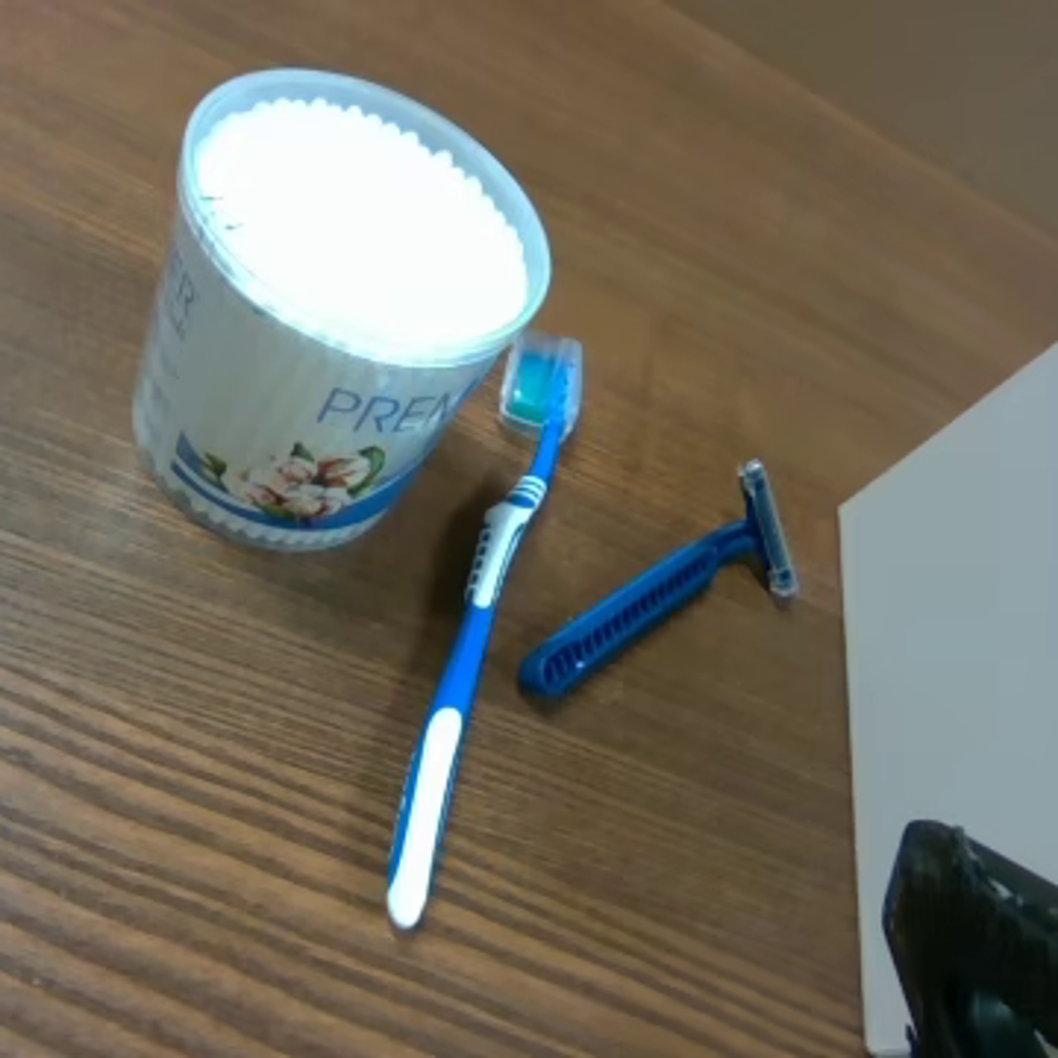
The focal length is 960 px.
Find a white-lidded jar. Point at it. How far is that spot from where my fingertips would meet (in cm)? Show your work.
Where the fingertips would meet: at (429, 869), depth ≈ 9.5 cm
White-lidded jar: at (301, 395), depth ≈ 19.2 cm
Ahead = object depth − fingertip depth = 19.2 − 9.5 = 9.7 cm
Right of the fingertips ≈ -2.7 cm
Down from the fingertips ≈ -6.1 cm
Distance = √(ahead² + right² + down²) = √(9.7² + (-2.7)² + (-6.1)²) = 11.8 cm
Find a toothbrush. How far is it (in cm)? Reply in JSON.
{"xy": [542, 368], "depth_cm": 30.1}
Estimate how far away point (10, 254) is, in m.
0.256
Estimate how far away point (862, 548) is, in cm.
32.0
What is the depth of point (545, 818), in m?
0.230
